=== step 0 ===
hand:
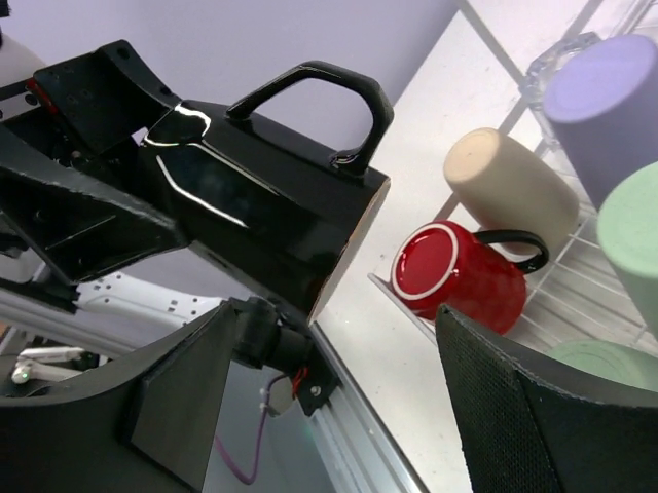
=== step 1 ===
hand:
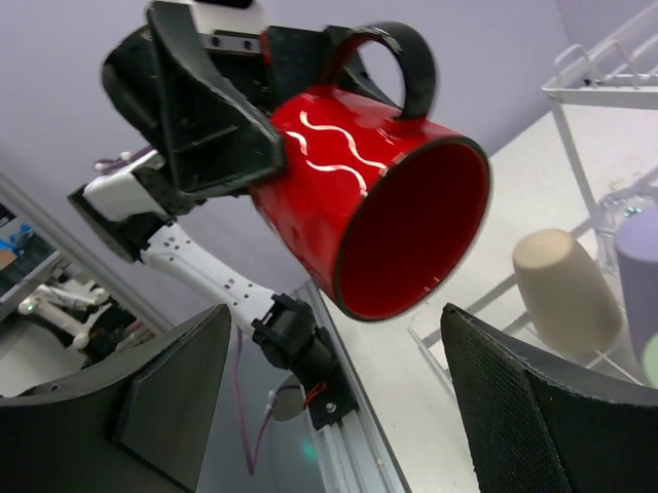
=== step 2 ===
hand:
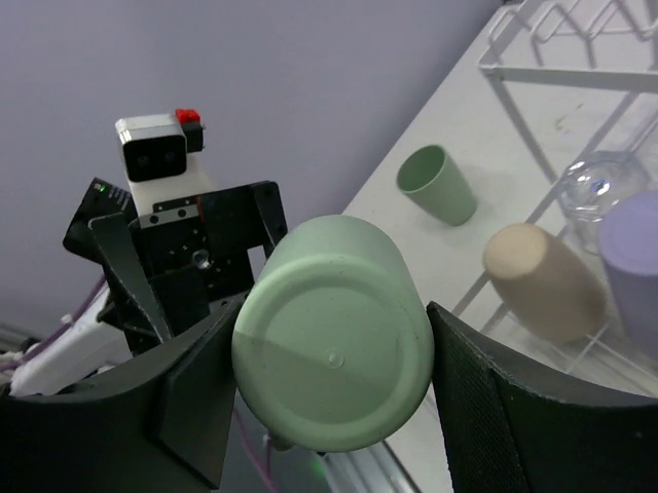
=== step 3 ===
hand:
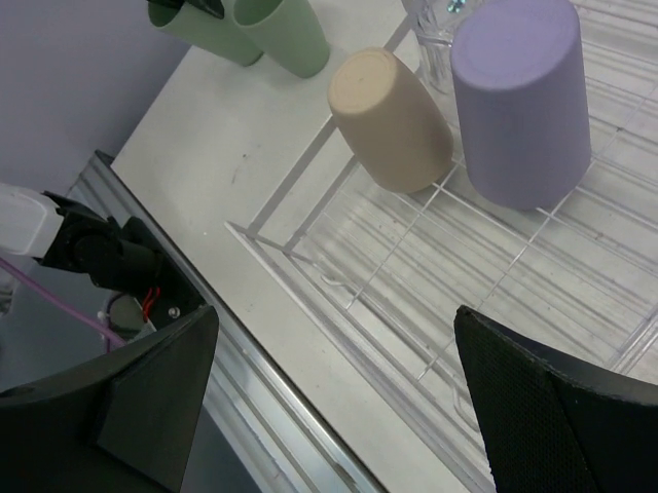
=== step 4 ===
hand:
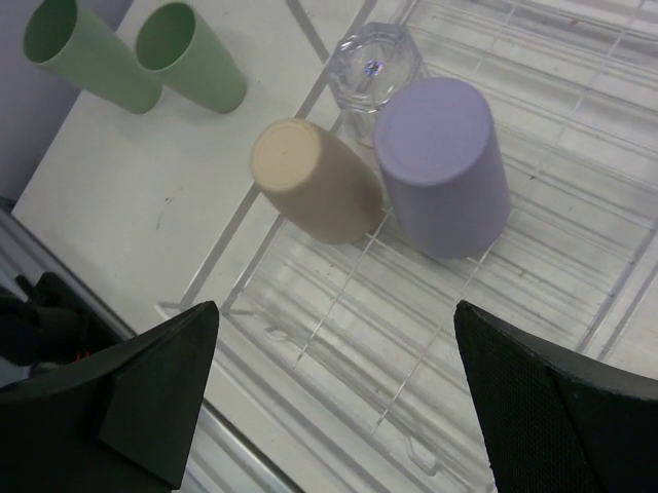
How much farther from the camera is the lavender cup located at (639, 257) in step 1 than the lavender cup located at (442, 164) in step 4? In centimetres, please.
6.7 centimeters

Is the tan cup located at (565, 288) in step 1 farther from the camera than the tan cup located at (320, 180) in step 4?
yes

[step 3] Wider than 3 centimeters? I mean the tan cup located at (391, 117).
yes

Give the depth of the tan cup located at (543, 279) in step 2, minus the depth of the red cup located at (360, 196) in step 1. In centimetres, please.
17.1 centimeters

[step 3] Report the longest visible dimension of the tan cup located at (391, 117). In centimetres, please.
11.9 centimeters

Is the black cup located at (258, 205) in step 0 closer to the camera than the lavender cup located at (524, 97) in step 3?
yes

